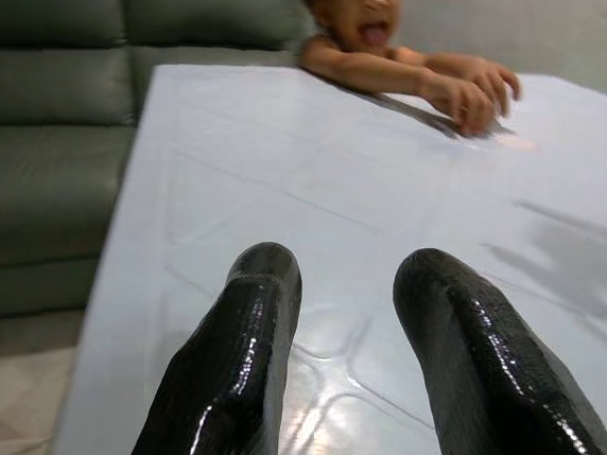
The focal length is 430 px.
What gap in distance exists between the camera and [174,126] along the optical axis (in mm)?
422

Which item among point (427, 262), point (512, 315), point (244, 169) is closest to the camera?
point (512, 315)

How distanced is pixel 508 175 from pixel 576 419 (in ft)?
1.165

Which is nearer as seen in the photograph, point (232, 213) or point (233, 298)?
point (233, 298)

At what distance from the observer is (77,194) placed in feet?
2.886

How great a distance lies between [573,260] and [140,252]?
252 mm

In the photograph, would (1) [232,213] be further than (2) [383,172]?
No

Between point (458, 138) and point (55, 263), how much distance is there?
87.6 cm

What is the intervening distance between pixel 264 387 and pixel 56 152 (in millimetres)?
1110

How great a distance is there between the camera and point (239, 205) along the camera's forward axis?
0.955 ft

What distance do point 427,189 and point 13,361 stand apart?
3.370ft

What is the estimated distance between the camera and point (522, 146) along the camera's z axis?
444 mm

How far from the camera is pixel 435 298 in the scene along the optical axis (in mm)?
82

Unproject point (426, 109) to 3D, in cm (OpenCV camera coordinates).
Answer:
(15.8, -15.1, 55.0)

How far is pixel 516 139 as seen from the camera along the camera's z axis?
1.531 feet

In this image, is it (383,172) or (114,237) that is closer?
(114,237)

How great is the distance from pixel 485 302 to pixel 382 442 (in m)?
0.095

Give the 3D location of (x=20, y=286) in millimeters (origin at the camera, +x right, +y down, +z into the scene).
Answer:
(-621, 131, 968)

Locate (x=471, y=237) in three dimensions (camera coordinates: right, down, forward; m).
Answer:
(0.108, 0.006, 0.273)

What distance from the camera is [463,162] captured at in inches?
15.39

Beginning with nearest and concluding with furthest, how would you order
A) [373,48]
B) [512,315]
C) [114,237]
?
1. [512,315]
2. [114,237]
3. [373,48]

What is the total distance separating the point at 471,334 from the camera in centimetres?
6.7

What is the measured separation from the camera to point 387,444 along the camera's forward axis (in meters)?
0.144
